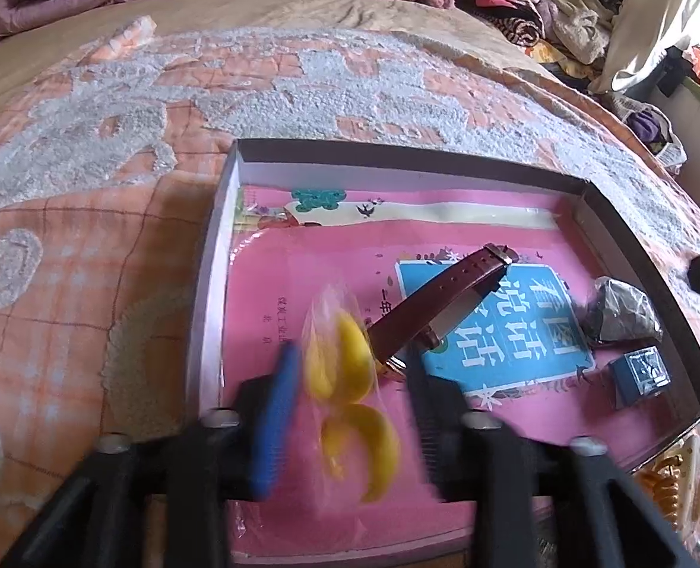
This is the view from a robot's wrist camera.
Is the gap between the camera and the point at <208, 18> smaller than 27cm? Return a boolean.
False
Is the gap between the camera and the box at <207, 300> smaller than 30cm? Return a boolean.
True
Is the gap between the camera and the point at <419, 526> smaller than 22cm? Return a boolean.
True
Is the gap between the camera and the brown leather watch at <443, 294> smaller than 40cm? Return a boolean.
True
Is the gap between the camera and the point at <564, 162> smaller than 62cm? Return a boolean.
True
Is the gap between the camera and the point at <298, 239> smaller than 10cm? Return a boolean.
False
